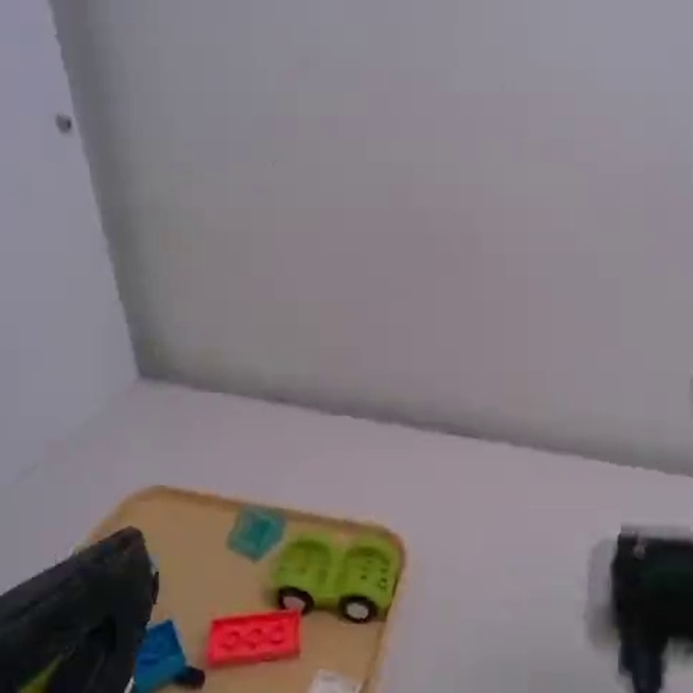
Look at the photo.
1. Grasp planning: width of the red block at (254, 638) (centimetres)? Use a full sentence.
The red block at (254, 638) is roughly 3.4cm across.
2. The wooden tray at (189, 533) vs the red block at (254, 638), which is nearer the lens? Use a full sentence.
For the wooden tray at (189, 533) versus the red block at (254, 638), closer to the camera is the red block.
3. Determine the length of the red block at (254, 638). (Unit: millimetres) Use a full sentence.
The overall length of the red block at (254, 638) works out to 64mm.
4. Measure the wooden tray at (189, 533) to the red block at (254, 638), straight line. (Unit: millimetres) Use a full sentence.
Taking depth into account, the wooden tray at (189, 533) and the red block at (254, 638) are 134mm apart.
